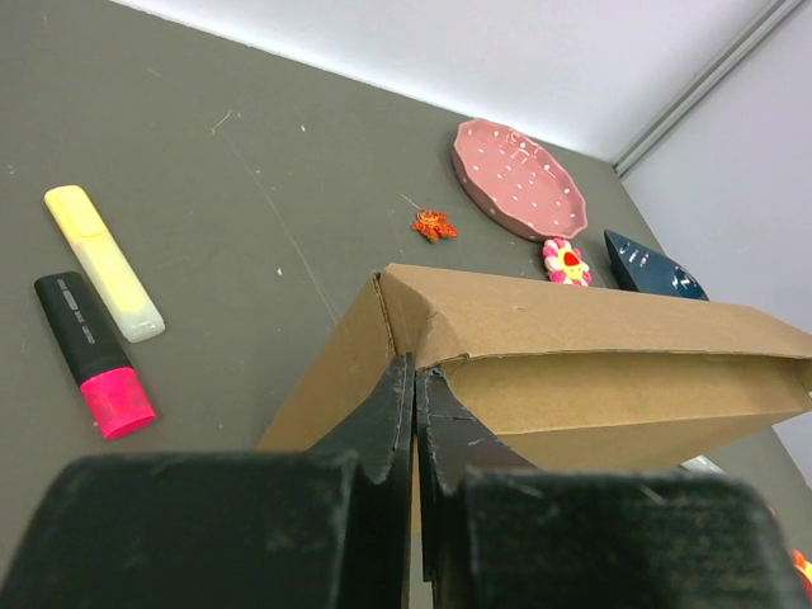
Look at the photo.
Operator: I'd like to know the width of the yellow highlighter.
Robot: About 2.2 cm
Operator: How far is the black-pink marker from where the picture was taken?
Robot: About 26.6 cm
